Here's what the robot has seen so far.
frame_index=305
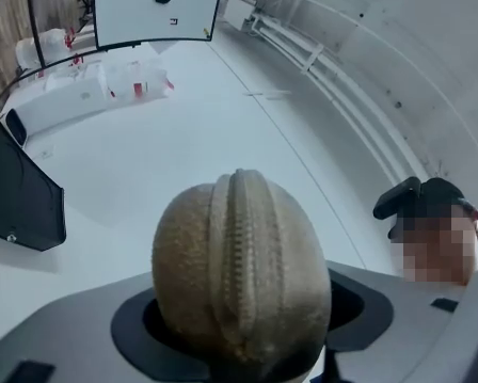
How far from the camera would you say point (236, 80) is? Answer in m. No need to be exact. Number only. 1.5
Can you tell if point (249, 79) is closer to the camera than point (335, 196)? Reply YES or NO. NO
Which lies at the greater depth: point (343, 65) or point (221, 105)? point (343, 65)
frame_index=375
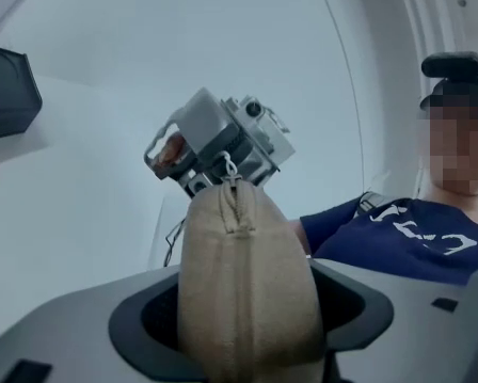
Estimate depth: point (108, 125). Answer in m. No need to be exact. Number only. 0.6
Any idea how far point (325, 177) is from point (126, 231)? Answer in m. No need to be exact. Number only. 1.3
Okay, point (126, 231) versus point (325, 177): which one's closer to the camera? point (126, 231)
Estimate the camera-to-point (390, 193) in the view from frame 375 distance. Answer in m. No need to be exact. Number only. 1.5
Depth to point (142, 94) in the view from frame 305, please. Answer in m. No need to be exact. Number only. 1.0
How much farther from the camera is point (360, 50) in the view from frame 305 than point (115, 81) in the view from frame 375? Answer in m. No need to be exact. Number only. 0.8
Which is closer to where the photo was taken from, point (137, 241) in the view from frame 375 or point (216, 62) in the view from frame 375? point (216, 62) in the view from frame 375
